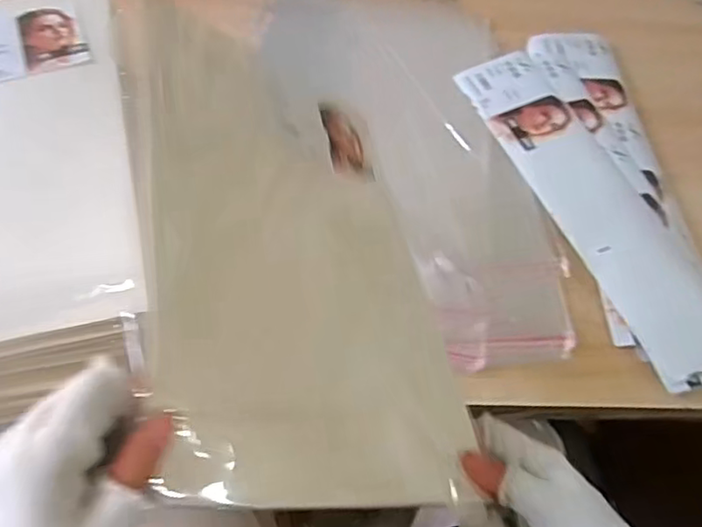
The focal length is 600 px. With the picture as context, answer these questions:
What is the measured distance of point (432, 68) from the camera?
70.9cm

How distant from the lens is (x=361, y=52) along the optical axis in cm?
69.4

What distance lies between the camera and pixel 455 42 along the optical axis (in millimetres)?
729

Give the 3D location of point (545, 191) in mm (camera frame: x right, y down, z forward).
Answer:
(199, -76, 646)

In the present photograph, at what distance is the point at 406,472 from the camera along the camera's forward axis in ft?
1.354

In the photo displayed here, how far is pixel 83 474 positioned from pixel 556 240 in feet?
1.657

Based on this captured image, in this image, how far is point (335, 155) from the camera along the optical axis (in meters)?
0.523

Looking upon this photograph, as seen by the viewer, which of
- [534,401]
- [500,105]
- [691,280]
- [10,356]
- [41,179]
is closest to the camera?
[10,356]

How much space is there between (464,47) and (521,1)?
0.226 meters

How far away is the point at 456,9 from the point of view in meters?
0.762

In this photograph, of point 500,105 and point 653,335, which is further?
point 500,105

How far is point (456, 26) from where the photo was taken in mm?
743

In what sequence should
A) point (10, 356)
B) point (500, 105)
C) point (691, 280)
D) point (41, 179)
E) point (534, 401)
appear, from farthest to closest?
point (500, 105), point (691, 280), point (534, 401), point (41, 179), point (10, 356)

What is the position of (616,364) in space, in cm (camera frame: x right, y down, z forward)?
(23.5, 8.8, 57.4)

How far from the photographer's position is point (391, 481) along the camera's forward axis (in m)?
0.410

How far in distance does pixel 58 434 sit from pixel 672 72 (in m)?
0.764

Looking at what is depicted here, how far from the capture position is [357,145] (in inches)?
21.73

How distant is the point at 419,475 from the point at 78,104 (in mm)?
398

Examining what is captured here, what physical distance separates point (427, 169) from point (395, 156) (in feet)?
0.123

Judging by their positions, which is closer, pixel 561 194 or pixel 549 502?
pixel 549 502

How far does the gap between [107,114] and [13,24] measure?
15.3cm

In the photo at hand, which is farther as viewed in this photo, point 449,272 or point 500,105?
point 500,105

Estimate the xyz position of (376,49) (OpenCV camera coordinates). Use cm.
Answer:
(2.8, -25.4, 70.3)
